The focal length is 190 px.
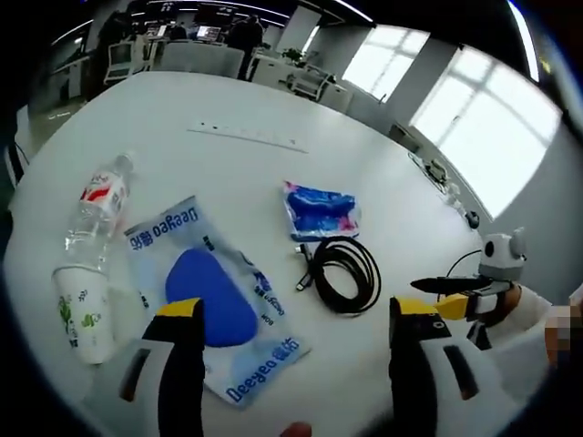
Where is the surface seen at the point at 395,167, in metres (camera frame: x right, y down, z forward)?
(0.435, -0.221, 0.752)

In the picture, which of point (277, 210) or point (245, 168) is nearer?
point (277, 210)

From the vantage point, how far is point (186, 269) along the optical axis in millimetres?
167

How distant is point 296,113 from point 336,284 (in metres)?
0.611

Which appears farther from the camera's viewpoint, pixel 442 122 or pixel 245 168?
pixel 442 122

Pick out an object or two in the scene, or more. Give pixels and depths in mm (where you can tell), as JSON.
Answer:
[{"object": "round white table", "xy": [228, 105], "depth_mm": 470}, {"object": "red-and-white label", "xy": [98, 202]}, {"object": "small blue-and-pink printed packet", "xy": [321, 211], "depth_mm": 300}, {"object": "coiled black cable", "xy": [345, 273]}]

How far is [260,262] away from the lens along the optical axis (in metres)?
0.223

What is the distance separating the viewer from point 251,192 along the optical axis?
290 mm

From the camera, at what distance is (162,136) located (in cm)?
28.3

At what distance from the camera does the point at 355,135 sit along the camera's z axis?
2.529 ft

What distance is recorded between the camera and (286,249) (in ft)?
0.822

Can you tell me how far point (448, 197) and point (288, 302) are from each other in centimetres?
134.5

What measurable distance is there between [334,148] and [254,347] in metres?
0.538

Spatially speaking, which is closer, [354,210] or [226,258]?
[226,258]

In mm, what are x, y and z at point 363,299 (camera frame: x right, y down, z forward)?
(90, 112, 237)

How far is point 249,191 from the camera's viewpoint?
0.945ft

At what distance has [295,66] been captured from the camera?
2.431m

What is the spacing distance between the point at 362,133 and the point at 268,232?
83.0 cm
